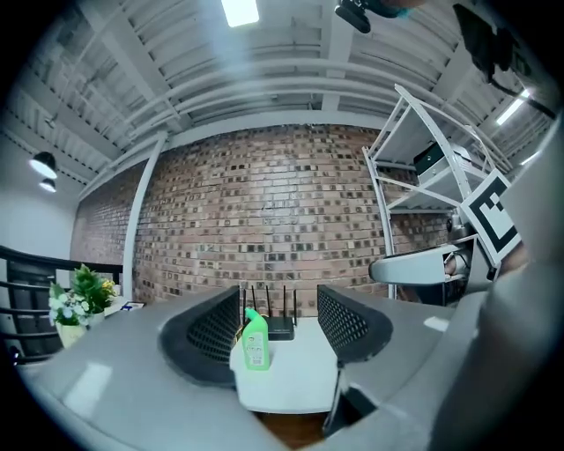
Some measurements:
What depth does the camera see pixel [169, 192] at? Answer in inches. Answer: 41.3 inches.
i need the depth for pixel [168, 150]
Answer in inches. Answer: 48.2 inches.
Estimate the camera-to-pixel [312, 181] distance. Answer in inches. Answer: 37.5 inches.
